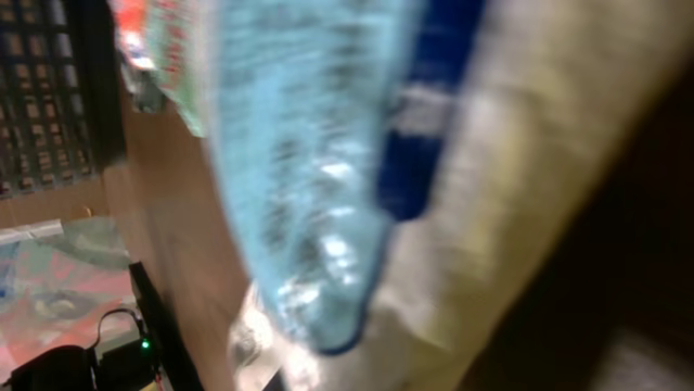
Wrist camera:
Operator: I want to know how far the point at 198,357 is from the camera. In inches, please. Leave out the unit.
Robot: 16.2
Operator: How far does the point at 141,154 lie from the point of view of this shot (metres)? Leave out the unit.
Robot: 0.429
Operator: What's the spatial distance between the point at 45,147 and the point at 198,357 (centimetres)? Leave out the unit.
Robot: 33.2
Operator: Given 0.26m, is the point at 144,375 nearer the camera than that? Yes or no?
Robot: no
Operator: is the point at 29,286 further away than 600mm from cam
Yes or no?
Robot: yes
